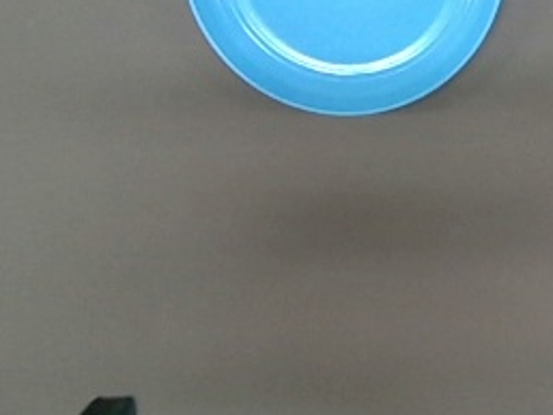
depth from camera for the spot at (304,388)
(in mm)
620
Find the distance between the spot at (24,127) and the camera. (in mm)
583
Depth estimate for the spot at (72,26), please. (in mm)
555
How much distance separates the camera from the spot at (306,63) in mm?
531
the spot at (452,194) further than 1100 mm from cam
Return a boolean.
false
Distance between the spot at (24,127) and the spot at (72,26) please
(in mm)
76
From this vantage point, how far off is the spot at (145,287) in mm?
610
